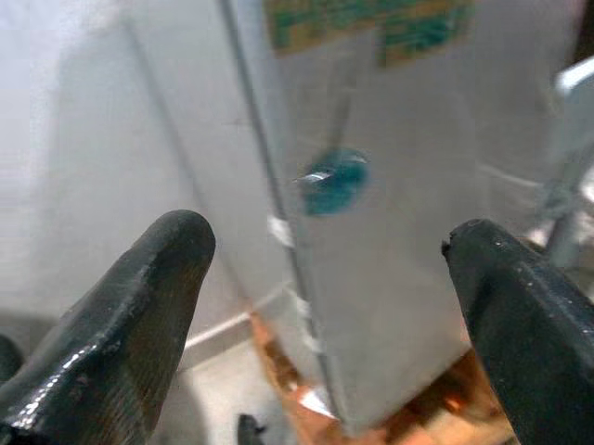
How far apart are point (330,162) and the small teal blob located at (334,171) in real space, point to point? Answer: ~0.4 inches
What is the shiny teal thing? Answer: It is a small, rounded teal blob on or in front of a grey panel, too blurry to identify for certain.
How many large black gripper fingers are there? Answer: There are two large black gripper fingers.
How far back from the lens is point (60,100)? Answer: ~25.6 inches
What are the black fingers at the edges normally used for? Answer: Gripping and holding objects
